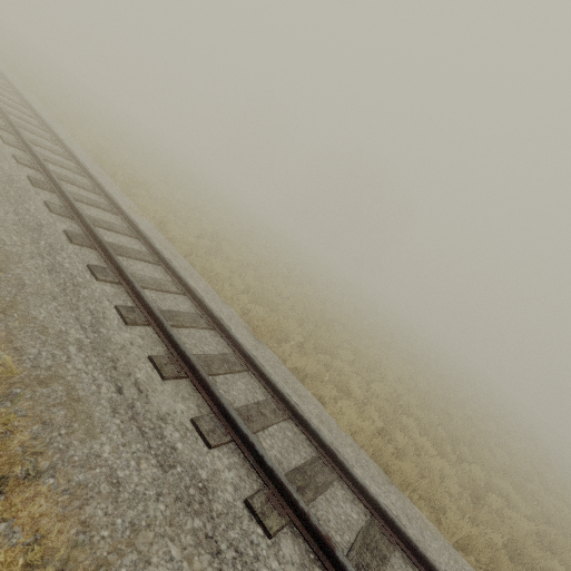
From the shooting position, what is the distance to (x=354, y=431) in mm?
8075

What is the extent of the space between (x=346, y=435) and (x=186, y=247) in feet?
22.2

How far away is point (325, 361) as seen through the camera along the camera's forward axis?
11.2 m

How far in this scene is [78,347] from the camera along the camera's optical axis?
4419mm

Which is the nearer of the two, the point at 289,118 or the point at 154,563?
the point at 154,563

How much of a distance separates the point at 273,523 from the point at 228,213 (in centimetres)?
2235

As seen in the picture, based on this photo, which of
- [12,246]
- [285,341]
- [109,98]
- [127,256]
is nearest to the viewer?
[12,246]

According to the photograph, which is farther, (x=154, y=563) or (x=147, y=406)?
(x=147, y=406)

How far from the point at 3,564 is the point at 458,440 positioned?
13019mm

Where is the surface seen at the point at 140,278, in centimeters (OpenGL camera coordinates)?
(-269, 14, -660)

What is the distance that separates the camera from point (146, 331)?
5.39 meters

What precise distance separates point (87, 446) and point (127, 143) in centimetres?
2319

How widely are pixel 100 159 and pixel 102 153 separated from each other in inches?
23.9

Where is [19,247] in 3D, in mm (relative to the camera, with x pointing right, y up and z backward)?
(-4044, 587, -5342)

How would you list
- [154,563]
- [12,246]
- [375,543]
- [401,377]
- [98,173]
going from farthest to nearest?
[401,377], [98,173], [12,246], [375,543], [154,563]

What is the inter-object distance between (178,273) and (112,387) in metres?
3.62

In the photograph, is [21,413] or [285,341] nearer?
[21,413]

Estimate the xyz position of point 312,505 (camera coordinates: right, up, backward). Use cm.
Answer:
(32, -268, -455)

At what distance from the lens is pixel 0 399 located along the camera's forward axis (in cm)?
344

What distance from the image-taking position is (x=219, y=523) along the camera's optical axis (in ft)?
11.7

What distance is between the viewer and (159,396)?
4.41 metres

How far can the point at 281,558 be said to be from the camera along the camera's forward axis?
3634 mm
